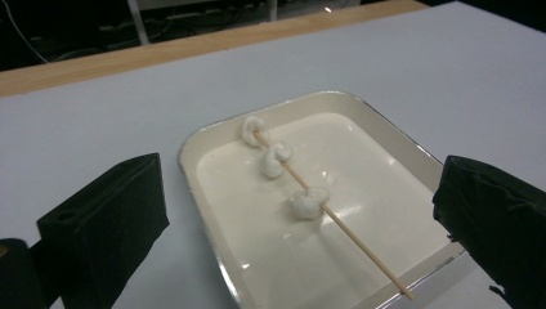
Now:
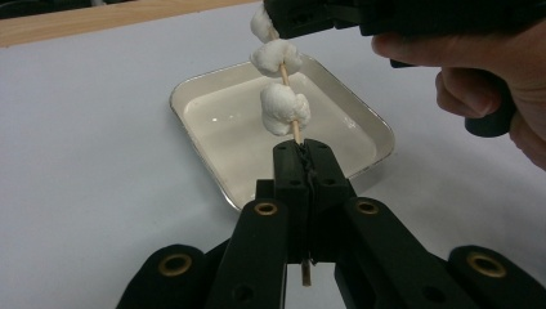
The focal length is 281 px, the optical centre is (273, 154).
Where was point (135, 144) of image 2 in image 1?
hidden
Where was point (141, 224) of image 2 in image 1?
out of view
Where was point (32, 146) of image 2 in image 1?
[14, 211]
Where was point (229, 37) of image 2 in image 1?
[259, 76]
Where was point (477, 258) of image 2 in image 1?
on the gripper
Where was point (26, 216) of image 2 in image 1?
out of view
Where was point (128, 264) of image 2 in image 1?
out of view
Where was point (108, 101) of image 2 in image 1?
[113, 153]
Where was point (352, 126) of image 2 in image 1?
[416, 187]
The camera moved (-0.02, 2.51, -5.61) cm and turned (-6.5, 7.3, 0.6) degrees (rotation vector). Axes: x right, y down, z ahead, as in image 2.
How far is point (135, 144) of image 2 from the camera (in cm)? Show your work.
Same point in image 1: hidden, so can't triangulate
Estimated depth ≈ 22.2 cm
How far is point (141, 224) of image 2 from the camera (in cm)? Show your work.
Same point in image 1: out of view, so can't triangulate
Estimated depth ≈ 18.4 cm
